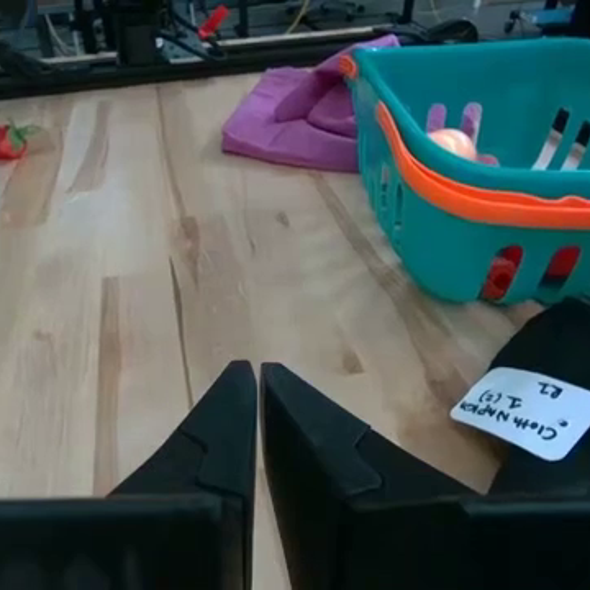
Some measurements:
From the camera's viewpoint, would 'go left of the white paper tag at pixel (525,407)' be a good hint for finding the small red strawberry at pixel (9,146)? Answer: Yes
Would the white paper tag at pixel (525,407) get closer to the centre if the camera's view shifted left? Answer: No
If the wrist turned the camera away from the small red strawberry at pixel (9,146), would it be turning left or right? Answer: Right
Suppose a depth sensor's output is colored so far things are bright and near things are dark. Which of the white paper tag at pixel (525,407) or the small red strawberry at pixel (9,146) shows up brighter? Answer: The small red strawberry
